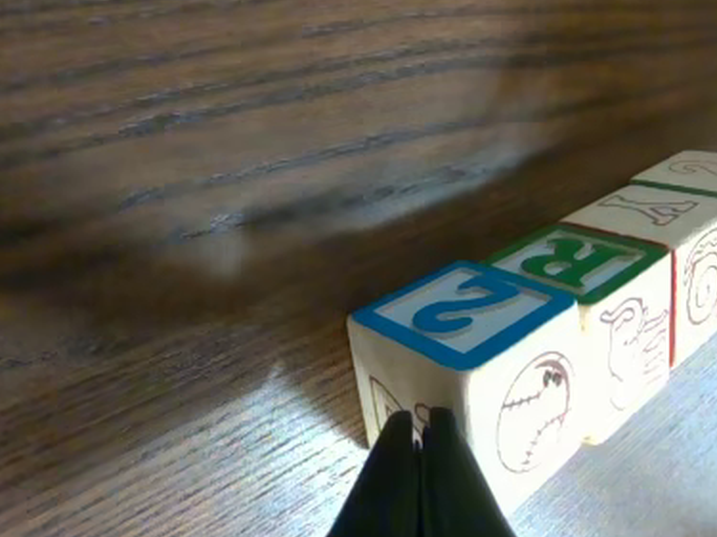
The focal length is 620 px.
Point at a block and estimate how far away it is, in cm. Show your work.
Location: (608, 268)
Opposite edges: (561, 226), (653, 393)
Span in the image = √((653 − 561)² + (393 − 226)²) = 191 px
Real span ≈ 4.0 cm
Depth = focal length × real span / span in the image = 620 × 4.0 / 191 = 13.0 cm
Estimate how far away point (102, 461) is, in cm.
8.6
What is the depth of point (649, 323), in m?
0.123
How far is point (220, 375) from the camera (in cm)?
9.6
